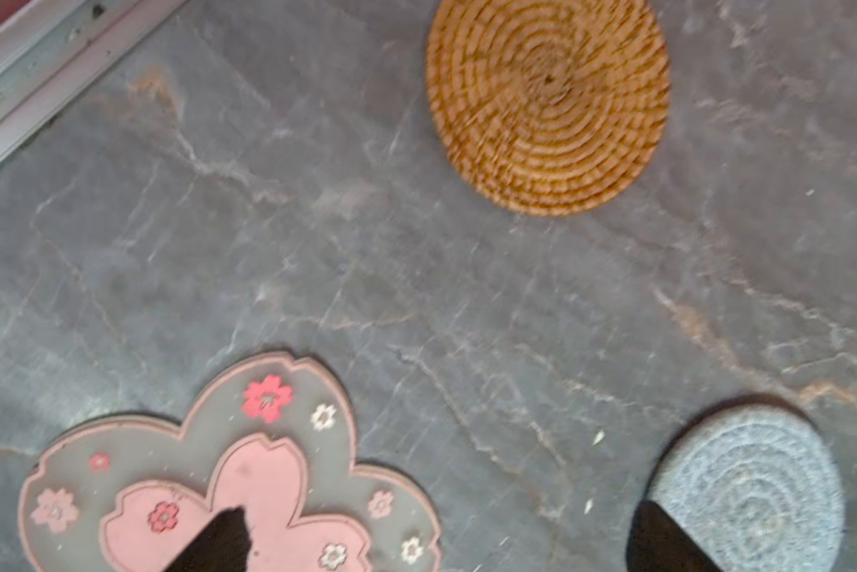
the woven tan coaster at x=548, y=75 from gripper fingertips - 0.17 metres
